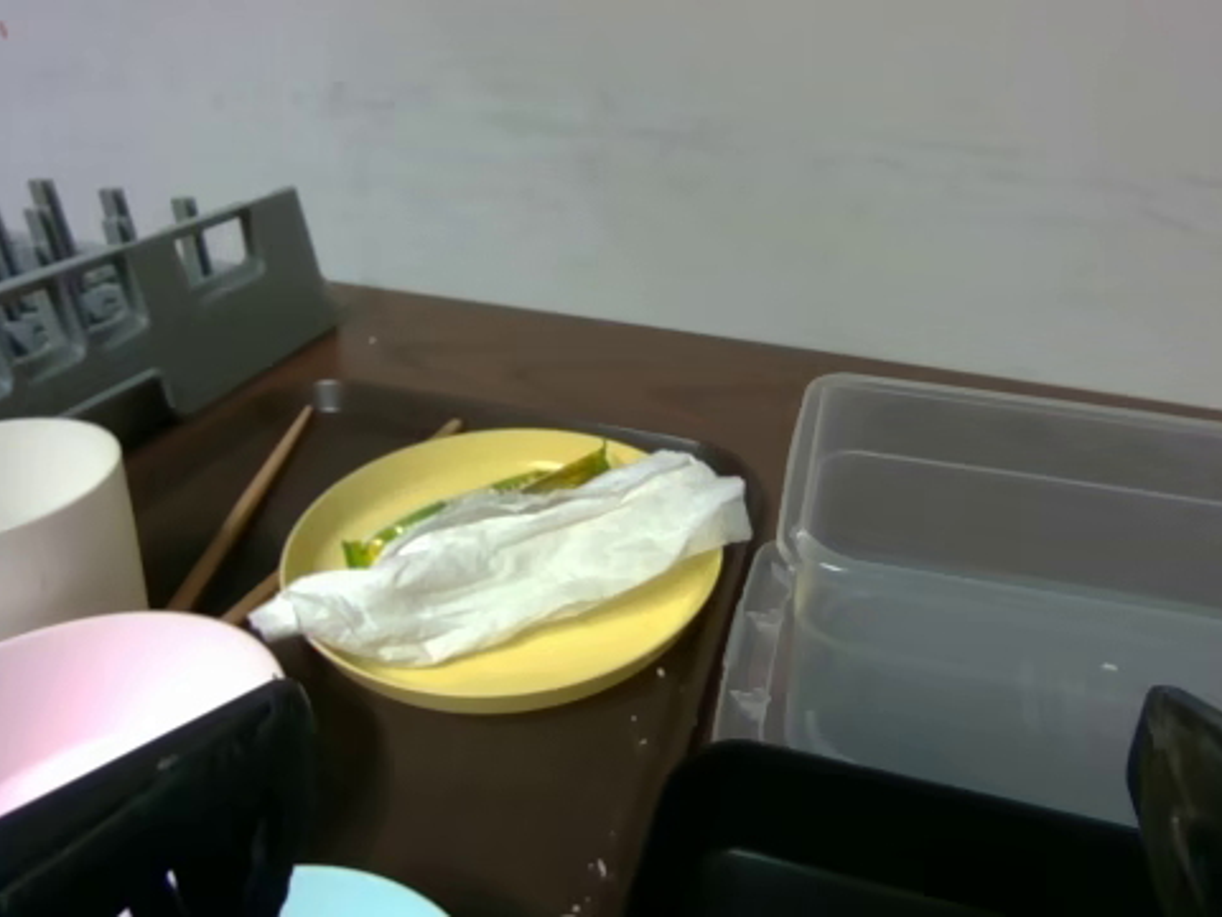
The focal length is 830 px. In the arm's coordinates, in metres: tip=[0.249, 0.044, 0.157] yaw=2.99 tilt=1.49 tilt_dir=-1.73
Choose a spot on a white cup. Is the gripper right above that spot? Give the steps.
White cup: pixel (21, 531)
Going straight down, the gripper lands: below the picture
Error right in the picture ≈ -0.214 m
Error up in the picture ≈ 0.143 m
Picture right, in the arm's axes = (cos(yaw), sin(yaw)) = (cos(2.99), sin(2.99)) = (-0.989, 0.151)
Picture up, in the arm's axes = (-sin(yaw), cos(yaw)) = (-0.151, -0.989)
Move = error right × picture right + error up × picture up = -0.214 × (-0.989, 0.151) + 0.143 × (-0.151, -0.989) = (0.190, -0.174) m
Goal = tip + move = (0.249, 0.044) + (0.190, -0.174) = (0.439, -0.130) m
Distance to move = √(0.190² + (-0.174)²) = 0.258 m
Lined up (within 0.02 m)? 0.258 ≥ 0.02, so no
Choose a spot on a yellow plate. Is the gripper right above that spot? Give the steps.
Yellow plate: pixel (581, 653)
Going straight down, the gripper lands: below the picture
Error right in the picture ≈ -0.048 m
Error up in the picture ≈ 0.181 m
Picture right, in the arm's axes = (cos(yaw), sin(yaw)) = (cos(2.99), sin(2.99)) = (-0.989, 0.151)
Picture up, in the arm's axes = (-sin(yaw), cos(yaw)) = (-0.151, -0.989)
Move = error right × picture right + error up × picture up = -0.048 × (-0.989, 0.151) + 0.181 × (-0.151, -0.989) = (0.020, -0.186) m
Goal = tip + move = (0.249, 0.044) + (0.020, -0.186) = (0.269, -0.142) m
Distance to move = √(0.020² + (-0.186)²) = 0.187 m
Lined up (within 0.02 m)? 0.187 ≥ 0.02, so no
